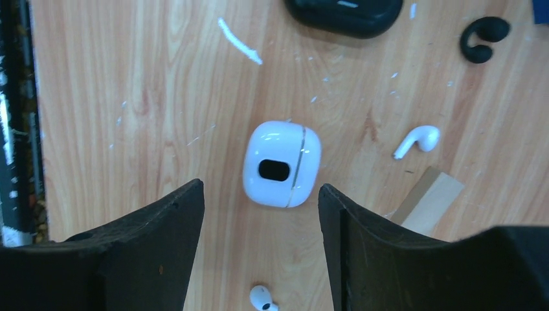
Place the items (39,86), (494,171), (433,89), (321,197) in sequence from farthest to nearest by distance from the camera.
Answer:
1. (494,171)
2. (433,89)
3. (39,86)
4. (321,197)

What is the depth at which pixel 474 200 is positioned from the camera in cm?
21.4

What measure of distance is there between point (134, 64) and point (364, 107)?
0.470 ft

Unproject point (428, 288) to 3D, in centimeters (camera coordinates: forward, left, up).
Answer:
(5.0, -2.9, -2.5)

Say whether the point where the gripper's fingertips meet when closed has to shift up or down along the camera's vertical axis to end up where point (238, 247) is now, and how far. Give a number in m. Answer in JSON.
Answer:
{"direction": "down", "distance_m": 0.050}

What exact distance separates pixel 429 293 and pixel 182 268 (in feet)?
0.297

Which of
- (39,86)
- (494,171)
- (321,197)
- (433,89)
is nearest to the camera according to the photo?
(321,197)

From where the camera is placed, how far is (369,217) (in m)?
0.094

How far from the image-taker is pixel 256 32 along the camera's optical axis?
0.529 feet

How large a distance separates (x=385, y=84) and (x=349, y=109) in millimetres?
28

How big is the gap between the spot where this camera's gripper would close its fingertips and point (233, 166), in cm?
4.0

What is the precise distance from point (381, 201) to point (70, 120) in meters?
0.212

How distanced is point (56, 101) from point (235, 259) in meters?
0.154

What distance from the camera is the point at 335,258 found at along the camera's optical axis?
0.106 meters

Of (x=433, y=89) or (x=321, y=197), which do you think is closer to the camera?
(x=321, y=197)

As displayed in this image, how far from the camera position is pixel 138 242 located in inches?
2.95

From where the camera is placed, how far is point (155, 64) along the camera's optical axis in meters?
0.160

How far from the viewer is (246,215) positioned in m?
0.195

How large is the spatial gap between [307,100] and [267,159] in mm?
47

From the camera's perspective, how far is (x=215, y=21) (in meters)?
0.157

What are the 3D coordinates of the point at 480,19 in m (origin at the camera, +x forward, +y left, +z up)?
(0.168, -0.127, 0.082)

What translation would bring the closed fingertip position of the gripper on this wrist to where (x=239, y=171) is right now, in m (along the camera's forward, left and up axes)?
(0.036, 0.015, 0.006)

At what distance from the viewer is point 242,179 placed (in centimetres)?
18.7

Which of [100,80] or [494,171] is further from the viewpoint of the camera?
[494,171]

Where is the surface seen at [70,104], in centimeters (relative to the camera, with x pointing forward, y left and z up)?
(16.1, 11.8, 2.9)

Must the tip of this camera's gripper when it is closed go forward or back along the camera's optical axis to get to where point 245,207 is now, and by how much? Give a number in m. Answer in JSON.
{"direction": "forward", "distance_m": 0.044}

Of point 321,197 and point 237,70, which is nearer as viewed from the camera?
point 321,197
